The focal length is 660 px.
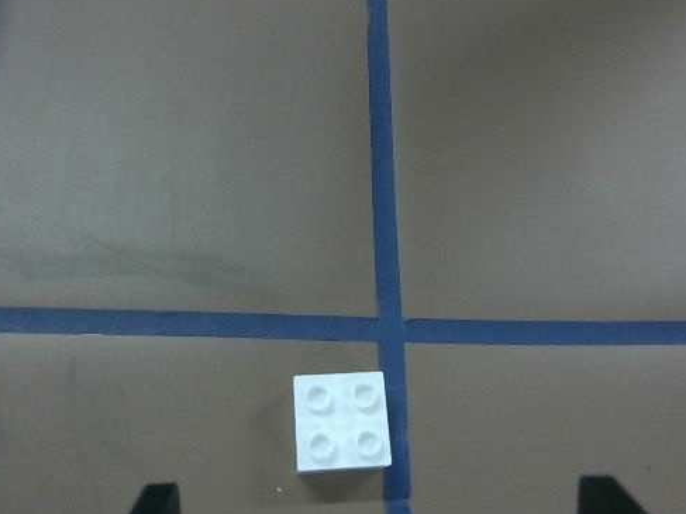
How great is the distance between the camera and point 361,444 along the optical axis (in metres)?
0.221

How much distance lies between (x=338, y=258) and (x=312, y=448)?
81 mm

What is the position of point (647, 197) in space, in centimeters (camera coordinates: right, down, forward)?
(13.5, -2.6, 29.4)

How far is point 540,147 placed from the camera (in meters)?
0.298

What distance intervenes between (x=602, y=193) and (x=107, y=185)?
0.698ft

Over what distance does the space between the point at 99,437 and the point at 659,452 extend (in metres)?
0.209

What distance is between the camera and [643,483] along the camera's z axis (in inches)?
9.73

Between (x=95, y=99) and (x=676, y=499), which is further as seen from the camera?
(x=95, y=99)

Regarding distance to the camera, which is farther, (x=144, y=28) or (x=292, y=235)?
(x=144, y=28)

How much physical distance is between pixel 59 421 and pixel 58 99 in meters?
0.137

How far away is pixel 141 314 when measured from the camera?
0.250m

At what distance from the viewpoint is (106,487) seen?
0.225 meters

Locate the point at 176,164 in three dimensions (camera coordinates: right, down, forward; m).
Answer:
(-0.070, -0.039, 0.275)

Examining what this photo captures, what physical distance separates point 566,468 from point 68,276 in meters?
0.203

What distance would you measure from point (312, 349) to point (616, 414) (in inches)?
4.74

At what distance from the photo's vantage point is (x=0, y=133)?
0.888 feet

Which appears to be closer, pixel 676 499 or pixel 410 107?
pixel 676 499

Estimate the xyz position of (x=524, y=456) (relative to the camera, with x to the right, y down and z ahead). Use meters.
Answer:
(0.068, 0.075, 0.246)

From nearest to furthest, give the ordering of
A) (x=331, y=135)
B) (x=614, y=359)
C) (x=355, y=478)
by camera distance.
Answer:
1. (x=355, y=478)
2. (x=614, y=359)
3. (x=331, y=135)

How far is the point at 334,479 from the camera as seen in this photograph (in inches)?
9.25

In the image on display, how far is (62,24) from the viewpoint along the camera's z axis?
0.964 ft

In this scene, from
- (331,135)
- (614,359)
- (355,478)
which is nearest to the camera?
(355,478)

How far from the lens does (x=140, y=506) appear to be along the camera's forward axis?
133 mm
